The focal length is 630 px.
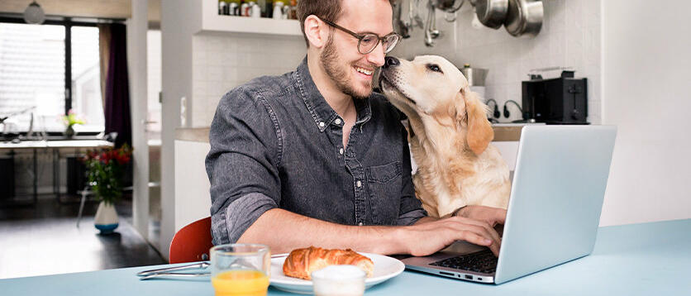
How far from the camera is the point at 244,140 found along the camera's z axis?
4.22 ft

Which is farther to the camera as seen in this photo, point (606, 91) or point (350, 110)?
point (606, 91)

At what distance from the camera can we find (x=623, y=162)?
2619 millimetres

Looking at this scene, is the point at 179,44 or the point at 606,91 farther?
the point at 179,44

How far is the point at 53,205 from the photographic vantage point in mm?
8117

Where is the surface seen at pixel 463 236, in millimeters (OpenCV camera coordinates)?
(199, 150, 1072)

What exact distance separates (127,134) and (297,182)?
29.7ft

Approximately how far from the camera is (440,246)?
1.08 meters

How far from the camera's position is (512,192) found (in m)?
0.85

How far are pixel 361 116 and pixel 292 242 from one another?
18.8 inches

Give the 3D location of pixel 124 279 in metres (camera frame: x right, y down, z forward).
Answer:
(-0.32, 0.19, 0.93)

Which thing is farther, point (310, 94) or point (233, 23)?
point (233, 23)

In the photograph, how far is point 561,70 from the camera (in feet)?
9.51

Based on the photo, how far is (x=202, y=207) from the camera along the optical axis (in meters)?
3.18

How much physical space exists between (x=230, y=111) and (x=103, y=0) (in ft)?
24.6

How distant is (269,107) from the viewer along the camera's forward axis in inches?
54.1

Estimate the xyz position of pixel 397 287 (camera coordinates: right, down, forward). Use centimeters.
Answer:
(7, 20, 89)

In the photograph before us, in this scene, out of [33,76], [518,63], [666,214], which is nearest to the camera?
[666,214]

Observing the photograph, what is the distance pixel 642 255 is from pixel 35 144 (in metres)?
8.31

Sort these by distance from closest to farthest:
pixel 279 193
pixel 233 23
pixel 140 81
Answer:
pixel 279 193 < pixel 233 23 < pixel 140 81

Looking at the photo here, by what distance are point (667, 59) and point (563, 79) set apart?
436 mm

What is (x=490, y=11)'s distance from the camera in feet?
10.0

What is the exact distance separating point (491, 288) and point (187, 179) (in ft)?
9.12
